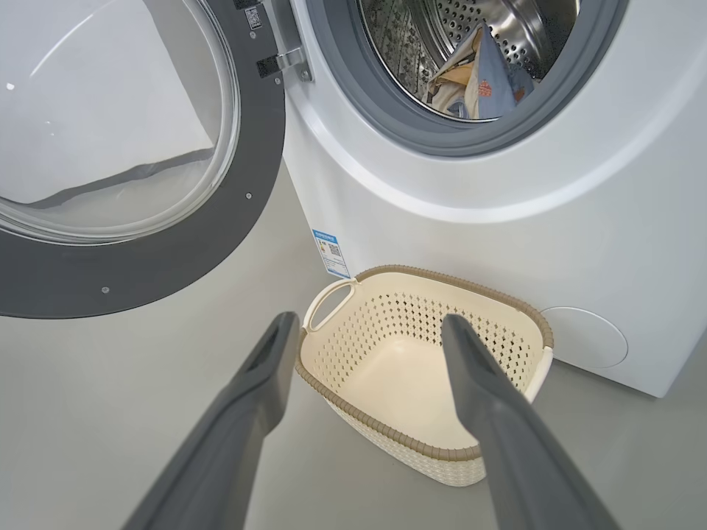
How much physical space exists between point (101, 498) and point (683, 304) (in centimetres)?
70.0

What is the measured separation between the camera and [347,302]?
19.26 inches

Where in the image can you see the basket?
(403, 434)

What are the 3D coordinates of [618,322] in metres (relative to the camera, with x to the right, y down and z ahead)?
(0.264, 0.057, 0.353)

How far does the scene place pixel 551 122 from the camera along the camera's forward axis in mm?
301

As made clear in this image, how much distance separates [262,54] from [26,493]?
26.97 inches

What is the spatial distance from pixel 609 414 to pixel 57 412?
32.57 inches

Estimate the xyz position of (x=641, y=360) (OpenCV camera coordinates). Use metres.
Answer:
(0.296, 0.098, 0.361)

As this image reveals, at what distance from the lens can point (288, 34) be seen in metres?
0.42

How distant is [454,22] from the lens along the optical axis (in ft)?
1.82

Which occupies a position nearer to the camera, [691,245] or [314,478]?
[691,245]

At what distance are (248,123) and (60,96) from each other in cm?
17.7

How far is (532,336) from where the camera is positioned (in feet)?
1.28

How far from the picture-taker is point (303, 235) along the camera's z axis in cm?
86.1

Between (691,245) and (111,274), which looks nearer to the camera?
(691,245)

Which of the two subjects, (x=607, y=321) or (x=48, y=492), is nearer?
(x=607, y=321)

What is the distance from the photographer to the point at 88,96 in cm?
33.0

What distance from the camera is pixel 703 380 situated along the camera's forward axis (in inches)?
15.43
